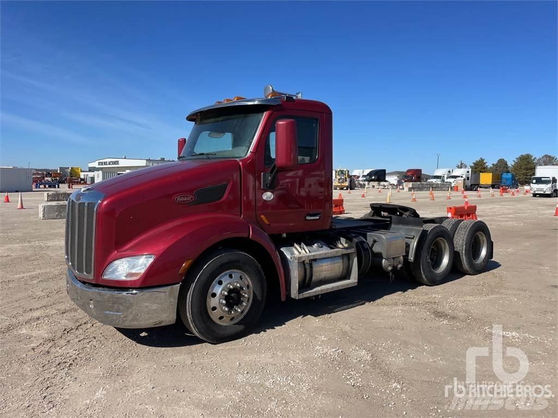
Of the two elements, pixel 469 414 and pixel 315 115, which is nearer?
pixel 469 414

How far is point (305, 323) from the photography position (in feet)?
15.4

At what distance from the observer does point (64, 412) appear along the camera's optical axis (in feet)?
9.60

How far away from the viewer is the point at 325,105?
5.18 m

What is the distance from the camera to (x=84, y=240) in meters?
3.89

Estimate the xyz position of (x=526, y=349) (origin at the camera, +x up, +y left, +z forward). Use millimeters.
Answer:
(-1419, -2505, 4012)

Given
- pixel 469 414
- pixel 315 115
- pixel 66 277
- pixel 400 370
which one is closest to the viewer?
pixel 469 414

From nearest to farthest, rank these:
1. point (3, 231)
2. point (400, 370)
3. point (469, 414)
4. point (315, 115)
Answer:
point (469, 414) → point (400, 370) → point (315, 115) → point (3, 231)

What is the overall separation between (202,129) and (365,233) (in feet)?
9.31

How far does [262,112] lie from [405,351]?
298 cm

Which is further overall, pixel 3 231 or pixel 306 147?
pixel 3 231

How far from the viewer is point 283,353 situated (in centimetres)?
389

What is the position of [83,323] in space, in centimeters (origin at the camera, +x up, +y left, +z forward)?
(-134, 229, 464)

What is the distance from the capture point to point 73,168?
7131 centimetres

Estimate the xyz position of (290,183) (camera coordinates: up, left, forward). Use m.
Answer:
(0.30, -0.14, 4.75)

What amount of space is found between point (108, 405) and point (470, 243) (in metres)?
6.18

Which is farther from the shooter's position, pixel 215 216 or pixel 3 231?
pixel 3 231

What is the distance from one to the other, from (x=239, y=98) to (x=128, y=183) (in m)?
1.83

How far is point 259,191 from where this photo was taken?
449cm

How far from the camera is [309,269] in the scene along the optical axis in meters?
4.71

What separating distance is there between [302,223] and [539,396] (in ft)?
9.39

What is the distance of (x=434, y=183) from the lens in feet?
180

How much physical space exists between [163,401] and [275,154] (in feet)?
8.50
